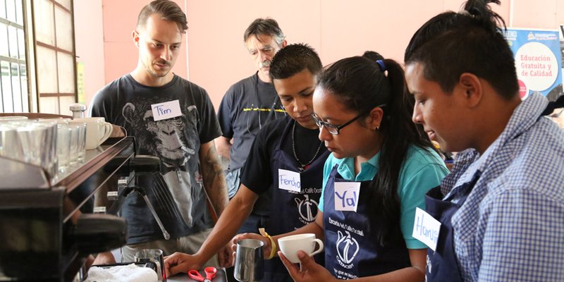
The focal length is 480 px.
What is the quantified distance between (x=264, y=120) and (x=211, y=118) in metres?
0.60

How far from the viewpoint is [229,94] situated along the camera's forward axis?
316cm

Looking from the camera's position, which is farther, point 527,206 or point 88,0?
point 88,0

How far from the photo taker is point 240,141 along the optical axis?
307 centimetres

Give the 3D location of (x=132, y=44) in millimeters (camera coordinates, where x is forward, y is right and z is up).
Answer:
(4238, -1316, 845)

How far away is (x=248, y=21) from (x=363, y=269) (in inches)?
136

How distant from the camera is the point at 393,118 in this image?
1.44 metres

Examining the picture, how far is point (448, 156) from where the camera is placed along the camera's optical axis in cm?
216

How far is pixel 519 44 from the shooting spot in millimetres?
5004

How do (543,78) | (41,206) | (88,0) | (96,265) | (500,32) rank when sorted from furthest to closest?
(543,78)
(88,0)
(96,265)
(500,32)
(41,206)

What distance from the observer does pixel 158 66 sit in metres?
2.24

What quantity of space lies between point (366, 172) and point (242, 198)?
25.3 inches

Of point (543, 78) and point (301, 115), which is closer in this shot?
point (301, 115)

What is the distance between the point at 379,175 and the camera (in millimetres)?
1404

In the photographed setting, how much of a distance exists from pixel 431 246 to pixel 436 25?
0.48m

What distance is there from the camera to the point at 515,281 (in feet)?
2.46

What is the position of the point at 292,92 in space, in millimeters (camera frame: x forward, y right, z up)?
(1849, 39, 188)

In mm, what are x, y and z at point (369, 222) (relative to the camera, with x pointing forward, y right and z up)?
(1388, 250, -234)

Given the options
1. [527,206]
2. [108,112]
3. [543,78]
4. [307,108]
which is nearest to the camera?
[527,206]

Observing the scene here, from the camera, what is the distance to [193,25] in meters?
4.43

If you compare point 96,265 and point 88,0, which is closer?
point 96,265

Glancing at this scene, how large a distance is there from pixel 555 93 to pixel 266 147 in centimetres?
443

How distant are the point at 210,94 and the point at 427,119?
3.65 m
